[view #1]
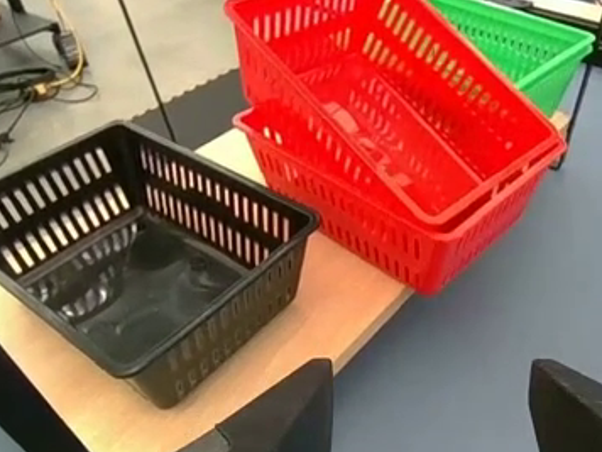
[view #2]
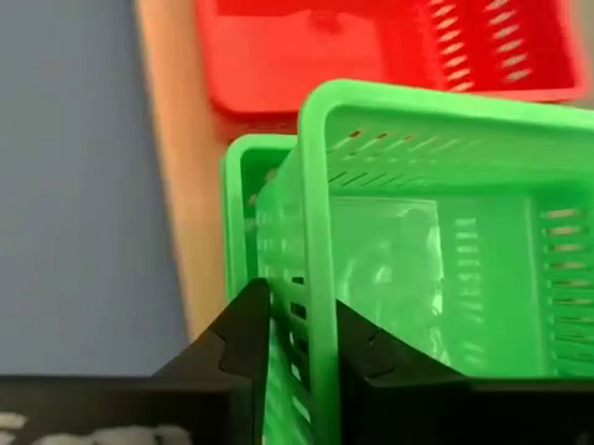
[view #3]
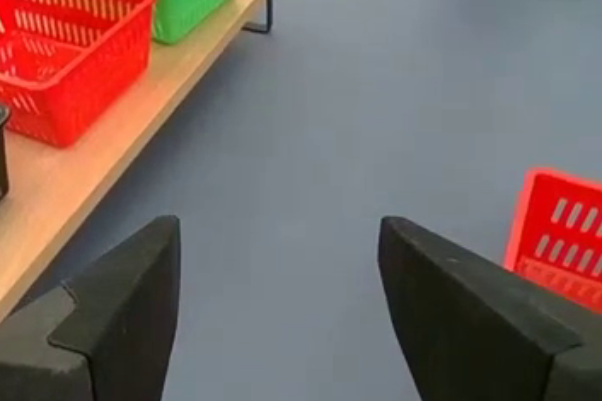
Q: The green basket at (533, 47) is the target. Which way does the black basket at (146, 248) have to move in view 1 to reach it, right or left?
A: Right.
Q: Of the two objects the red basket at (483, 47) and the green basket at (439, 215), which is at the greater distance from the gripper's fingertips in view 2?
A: The red basket.
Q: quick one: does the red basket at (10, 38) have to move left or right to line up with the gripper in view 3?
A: Right.
